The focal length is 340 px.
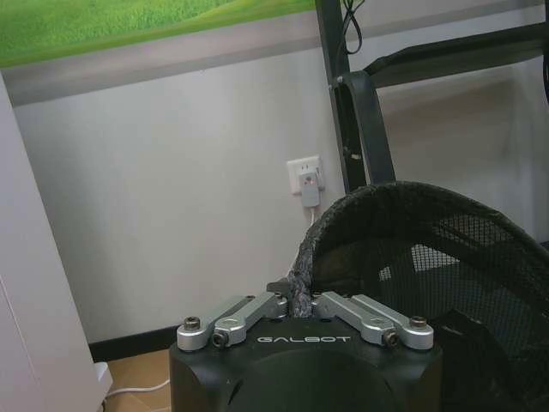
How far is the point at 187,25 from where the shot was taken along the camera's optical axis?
77.8 centimetres

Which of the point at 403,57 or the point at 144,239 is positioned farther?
the point at 144,239

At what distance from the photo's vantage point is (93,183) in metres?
0.83

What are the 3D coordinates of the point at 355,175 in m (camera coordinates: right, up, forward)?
(0.172, 0.075, 0.722)

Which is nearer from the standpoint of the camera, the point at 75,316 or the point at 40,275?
the point at 40,275

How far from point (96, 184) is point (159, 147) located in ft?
0.60

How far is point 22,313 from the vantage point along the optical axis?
1.621ft

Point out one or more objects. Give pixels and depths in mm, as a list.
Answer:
- wall socket [296, 174]: 846 mm

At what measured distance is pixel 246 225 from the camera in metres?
0.87

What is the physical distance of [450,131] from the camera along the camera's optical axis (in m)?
0.86

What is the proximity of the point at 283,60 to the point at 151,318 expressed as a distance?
743mm

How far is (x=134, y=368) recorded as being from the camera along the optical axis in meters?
0.84

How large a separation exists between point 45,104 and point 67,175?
17.0 centimetres

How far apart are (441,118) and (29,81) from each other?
3.264 ft

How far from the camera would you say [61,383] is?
1.800 ft

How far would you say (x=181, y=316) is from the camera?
89.6 cm

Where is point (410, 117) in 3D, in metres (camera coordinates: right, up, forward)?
(0.342, 0.235, 0.847)
